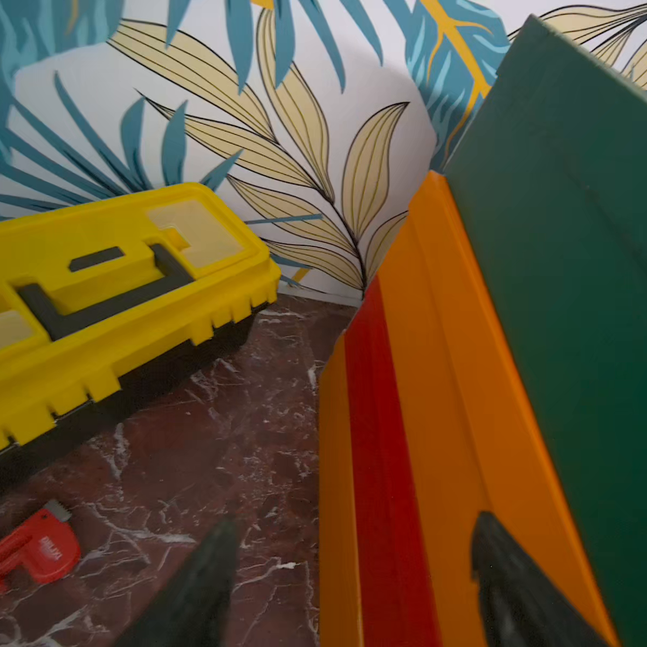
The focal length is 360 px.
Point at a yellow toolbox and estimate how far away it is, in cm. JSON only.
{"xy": [2, 324], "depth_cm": 27.8}
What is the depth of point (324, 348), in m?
0.628
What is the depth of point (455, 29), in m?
0.444
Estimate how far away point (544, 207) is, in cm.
20.5
